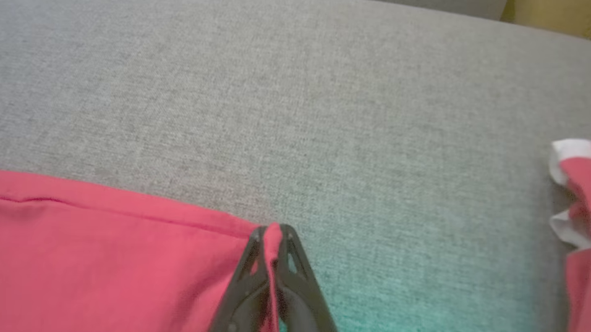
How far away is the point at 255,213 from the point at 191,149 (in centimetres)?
4.0

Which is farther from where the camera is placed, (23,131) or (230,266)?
(23,131)

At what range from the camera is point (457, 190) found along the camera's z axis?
123mm

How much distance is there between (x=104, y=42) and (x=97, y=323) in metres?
0.14

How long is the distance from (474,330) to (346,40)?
14.7cm

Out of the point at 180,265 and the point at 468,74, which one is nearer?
the point at 180,265

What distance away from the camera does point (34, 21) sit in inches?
6.80

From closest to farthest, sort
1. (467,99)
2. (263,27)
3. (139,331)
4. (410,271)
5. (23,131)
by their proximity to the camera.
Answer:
(139,331) → (410,271) → (23,131) → (467,99) → (263,27)

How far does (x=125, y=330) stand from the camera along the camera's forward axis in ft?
0.26

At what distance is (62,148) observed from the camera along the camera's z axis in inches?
4.72

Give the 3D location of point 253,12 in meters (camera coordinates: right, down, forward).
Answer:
(-0.025, -0.088, 0.187)

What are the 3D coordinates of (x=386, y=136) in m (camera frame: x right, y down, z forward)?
(0.039, -0.012, 0.137)

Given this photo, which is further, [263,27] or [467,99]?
[263,27]

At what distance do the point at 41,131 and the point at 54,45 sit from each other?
63 millimetres

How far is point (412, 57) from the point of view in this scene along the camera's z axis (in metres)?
0.17

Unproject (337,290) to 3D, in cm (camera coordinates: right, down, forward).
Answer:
(1.4, 4.1, 9.8)

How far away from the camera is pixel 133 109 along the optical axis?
0.13 meters

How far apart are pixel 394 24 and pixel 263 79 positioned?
0.09m

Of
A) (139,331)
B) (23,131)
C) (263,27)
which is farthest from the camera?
(263,27)

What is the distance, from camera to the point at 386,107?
0.481ft

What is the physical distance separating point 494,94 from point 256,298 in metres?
0.15

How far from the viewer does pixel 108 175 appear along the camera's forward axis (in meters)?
0.11

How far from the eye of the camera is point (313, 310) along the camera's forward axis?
0.216ft
